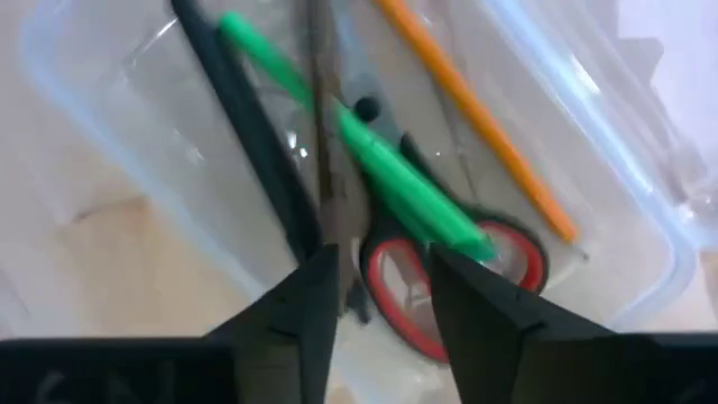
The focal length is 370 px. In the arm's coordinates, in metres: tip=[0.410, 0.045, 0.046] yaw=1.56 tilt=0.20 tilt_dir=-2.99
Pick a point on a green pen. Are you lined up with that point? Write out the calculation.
Green pen: pixel (438, 222)
Spot straight below the gripper: (387, 233)
Error right in the image ≈ 0.017 m
Error up in the image ≈ 0.007 m
Image right, in the arm's axes = (cos(yaw), sin(yaw)) = (cos(1.56), sin(1.56)) = (0.011, 1.000)
Image up, in the arm's axes = (-sin(yaw), cos(yaw)) = (-1.000, 0.011)
Move = error right · image right + error up · image up = 0.017 · (0.011, 1.000) + 0.007 · (-1.000, 0.011) = (-0.007, 0.017) m
Goal = tip + move = (0.410, 0.045) + (-0.007, 0.017) = (0.403, 0.062) m
Distance to move = √((-0.007)² + 0.017²) = 0.018 m
Lined up (within 0.02 m)? 0.018 < 0.02, so yes
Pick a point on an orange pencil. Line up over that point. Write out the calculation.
Orange pencil: pixel (512, 163)
Spot straight below the gripper: (387, 233)
Error right in the image ≈ 0.052 m
Error up in the image ≈ 0.028 m
Image right, in the arm's axes = (cos(yaw), sin(yaw)) = (cos(1.56), sin(1.56)) = (0.011, 1.000)
Image up, in the arm's axes = (-sin(yaw), cos(yaw)) = (-1.000, 0.011)
Move = error right · image right + error up · image up = 0.052 · (0.011, 1.000) + 0.028 · (-1.000, 0.011) = (-0.027, 0.052) m
Goal = tip + move = (0.410, 0.045) + (-0.027, 0.052) = (0.383, 0.097) m
Distance to move = √((-0.027)² + 0.052²) = 0.059 m
Lined up already (within 0.02 m)? 0.059 ≥ 0.02, so no
